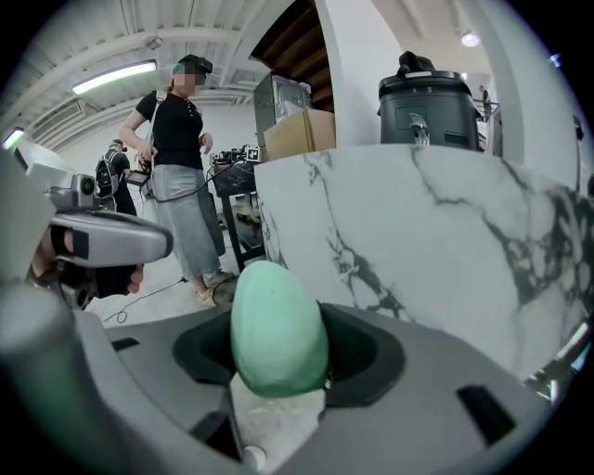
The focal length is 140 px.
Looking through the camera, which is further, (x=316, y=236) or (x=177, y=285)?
(x=177, y=285)

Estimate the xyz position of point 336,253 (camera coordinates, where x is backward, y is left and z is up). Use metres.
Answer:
(-0.151, -0.052, -0.020)

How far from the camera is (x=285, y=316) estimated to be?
0.069 m

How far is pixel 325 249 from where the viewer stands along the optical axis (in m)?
0.164

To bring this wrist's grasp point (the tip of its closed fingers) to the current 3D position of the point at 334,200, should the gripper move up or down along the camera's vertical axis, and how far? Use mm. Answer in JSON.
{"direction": "up", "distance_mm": 87}

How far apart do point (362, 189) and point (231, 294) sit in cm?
101.8

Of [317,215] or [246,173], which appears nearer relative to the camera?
[317,215]

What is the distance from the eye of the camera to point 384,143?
61.4cm

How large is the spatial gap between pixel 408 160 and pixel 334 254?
114 millimetres

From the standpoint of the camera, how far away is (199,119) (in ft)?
1.683

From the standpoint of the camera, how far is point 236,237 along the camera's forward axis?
0.764 metres

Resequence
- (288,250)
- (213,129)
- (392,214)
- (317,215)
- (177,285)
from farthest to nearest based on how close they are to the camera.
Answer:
1. (213,129)
2. (177,285)
3. (288,250)
4. (317,215)
5. (392,214)

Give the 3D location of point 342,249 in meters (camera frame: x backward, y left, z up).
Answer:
(-0.142, -0.055, -0.014)

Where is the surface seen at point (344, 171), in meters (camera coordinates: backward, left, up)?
(-0.112, -0.048, 0.057)

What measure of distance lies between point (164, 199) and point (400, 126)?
123.4 centimetres

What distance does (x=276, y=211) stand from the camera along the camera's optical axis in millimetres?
240

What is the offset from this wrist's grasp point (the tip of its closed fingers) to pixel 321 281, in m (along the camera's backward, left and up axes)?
(-0.083, -0.051, -0.012)

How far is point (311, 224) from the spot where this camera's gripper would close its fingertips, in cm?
10.0

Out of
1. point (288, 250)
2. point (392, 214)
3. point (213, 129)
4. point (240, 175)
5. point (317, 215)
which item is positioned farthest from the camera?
point (213, 129)

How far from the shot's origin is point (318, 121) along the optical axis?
66.6cm

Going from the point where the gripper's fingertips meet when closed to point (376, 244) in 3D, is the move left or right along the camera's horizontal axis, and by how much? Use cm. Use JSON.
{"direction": "right", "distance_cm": 8.0}

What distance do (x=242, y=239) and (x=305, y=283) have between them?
883mm

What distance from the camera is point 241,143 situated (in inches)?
104.02

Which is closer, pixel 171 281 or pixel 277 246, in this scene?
pixel 277 246

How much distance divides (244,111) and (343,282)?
3723 millimetres

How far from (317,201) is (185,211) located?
0.726m

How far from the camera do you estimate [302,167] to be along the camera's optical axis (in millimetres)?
155
